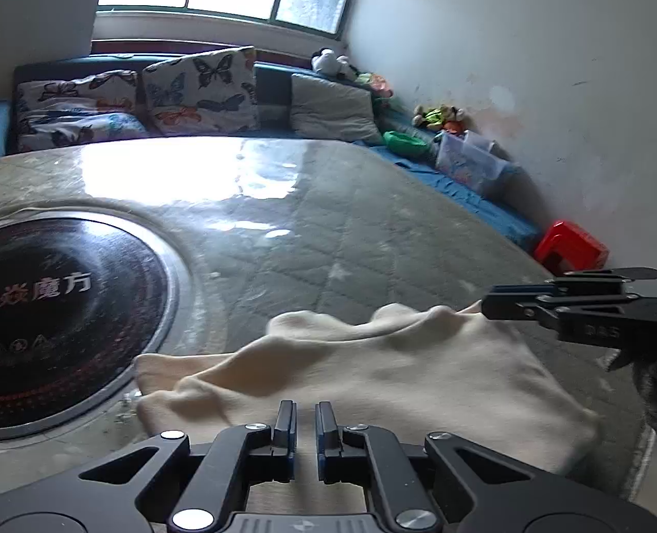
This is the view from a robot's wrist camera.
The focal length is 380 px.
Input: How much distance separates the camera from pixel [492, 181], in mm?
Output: 1883
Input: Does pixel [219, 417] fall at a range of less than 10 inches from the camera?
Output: Yep.
